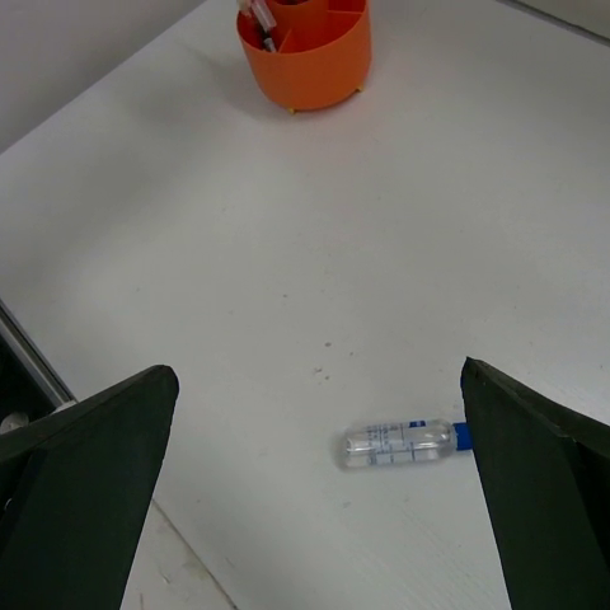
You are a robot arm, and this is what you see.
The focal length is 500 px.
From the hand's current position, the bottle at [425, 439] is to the right.
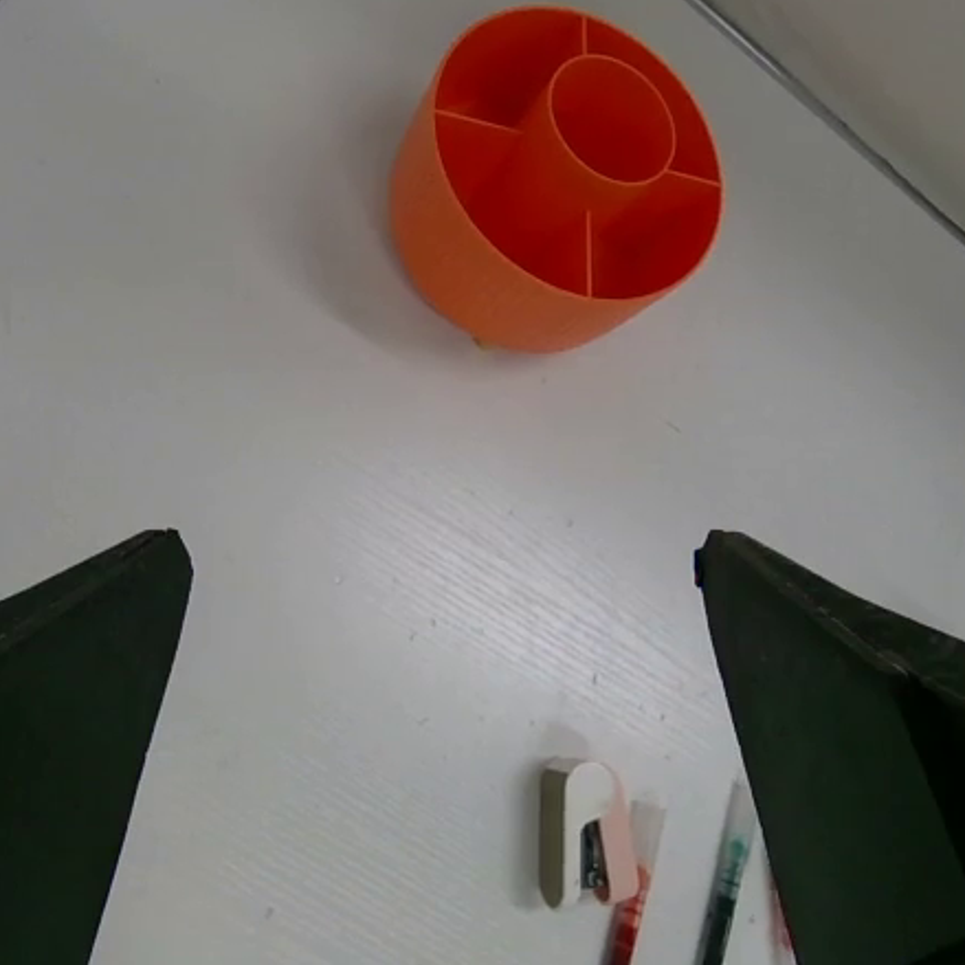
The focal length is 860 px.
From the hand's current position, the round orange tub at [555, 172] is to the right.
